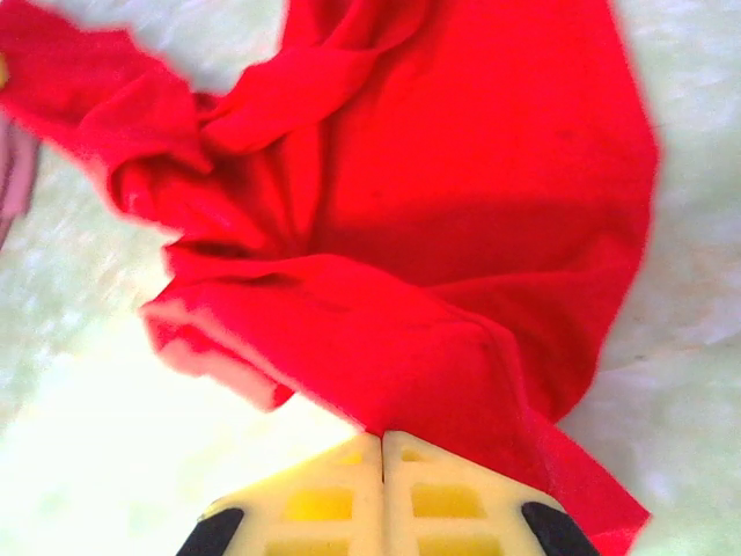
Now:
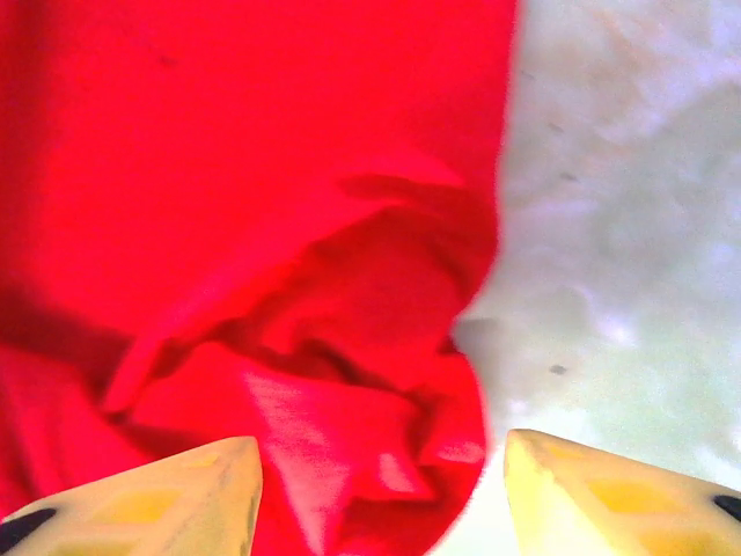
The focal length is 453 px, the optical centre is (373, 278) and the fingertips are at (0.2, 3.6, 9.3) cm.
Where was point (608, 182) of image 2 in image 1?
[671, 370]
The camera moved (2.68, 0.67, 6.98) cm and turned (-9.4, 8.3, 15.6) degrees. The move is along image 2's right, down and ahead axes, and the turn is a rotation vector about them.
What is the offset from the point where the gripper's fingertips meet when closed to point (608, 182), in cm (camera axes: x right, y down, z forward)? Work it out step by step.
Match in image 1: (671, 370)
Lens distortion: small
Without the rotation = (671, 370) rotated by (9.4, -8.3, -15.6) degrees = (587, 223)
Parallax in y = 223 − 182 = 41 px
Pixels from centre = 223 − 278 = -55 px
Depth = (focal length × move down − pixels from centre × move ahead) ÷ parallax = (453 × 0.67 − (-55) × 6.98) ÷ 41 = (303.51 − (-383.9)) ÷ 41 = 687.41 ÷ 41 = 16.8 cm
Right of the camera = (x − centre x) × depth ÷ focal length = (608 − 373) × 16.8 ÷ 453 = 8.7 cm
Down from the camera = (y − centre y) × depth ÷ focal length = (182 − 278) × 16.8 ÷ 453 = -3.6 cm
From the fingertips = (right, down, depth) − fingertips = (8.7, -3.6, 16.8) − (0.2, 3.6, 9.3) = (8.5, -7.2, 7.5) cm
Would the fingertips close on that exact spot? no
